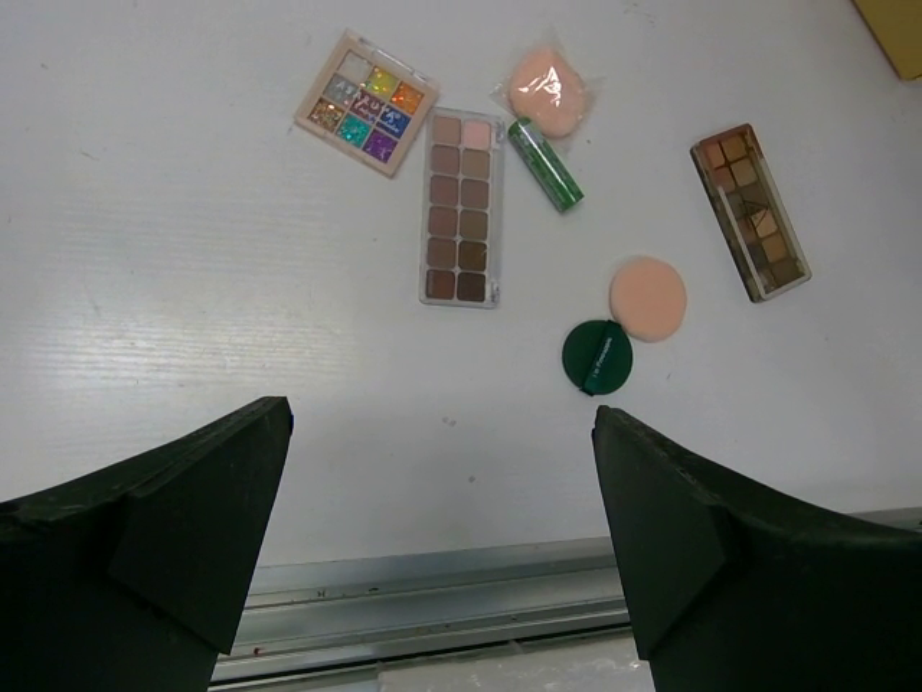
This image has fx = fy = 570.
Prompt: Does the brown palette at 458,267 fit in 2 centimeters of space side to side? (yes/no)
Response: no

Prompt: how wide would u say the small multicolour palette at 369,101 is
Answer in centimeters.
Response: 7.0 centimeters

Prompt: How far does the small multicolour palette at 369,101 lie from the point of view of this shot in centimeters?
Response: 36.3 centimeters

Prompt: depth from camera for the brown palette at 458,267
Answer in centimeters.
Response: 37.1 centimeters

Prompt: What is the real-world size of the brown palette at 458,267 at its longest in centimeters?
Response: 13.2 centimeters

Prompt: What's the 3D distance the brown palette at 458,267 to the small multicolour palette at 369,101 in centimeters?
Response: 12.1 centimeters

